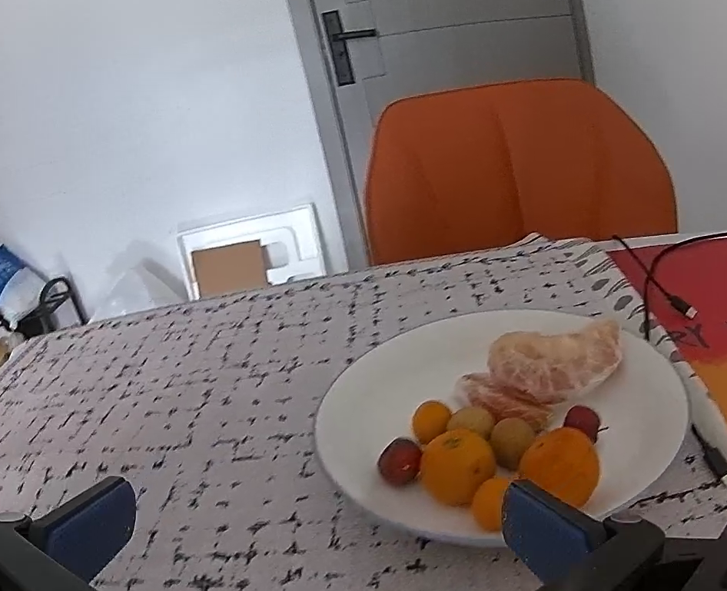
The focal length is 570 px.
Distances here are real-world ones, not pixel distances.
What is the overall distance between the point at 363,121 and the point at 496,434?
1.522 meters

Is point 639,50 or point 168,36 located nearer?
point 639,50

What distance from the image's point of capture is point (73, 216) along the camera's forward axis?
71.20 inches

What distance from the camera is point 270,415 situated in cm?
38.4

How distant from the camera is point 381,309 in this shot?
1.633 feet

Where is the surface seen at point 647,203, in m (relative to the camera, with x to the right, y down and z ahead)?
(0.416, -0.141, 0.761)

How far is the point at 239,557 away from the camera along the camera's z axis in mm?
269

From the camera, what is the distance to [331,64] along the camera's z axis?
162.0 centimetres

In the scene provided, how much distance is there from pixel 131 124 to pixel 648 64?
60.23 inches

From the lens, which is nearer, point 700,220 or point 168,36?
point 700,220

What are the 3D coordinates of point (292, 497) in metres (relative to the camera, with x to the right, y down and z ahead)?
(-0.039, 0.113, 0.306)

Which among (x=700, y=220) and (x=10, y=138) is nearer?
(x=700, y=220)

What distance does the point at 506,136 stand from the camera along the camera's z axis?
0.834m

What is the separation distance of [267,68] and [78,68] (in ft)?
2.077

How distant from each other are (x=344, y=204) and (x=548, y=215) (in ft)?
3.359

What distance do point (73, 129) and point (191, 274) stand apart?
0.652 meters

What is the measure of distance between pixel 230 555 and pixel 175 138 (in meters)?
1.666

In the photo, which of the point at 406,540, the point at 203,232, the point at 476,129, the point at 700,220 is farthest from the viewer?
the point at 203,232

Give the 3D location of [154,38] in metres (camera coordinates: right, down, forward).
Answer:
(-0.634, -0.821, 1.586)

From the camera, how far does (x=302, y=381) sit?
0.416 m

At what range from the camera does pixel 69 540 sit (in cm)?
9.1

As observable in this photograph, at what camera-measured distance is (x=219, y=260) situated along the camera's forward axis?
181.2 cm

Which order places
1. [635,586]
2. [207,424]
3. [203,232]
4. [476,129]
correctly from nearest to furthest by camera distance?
[635,586] → [207,424] → [476,129] → [203,232]
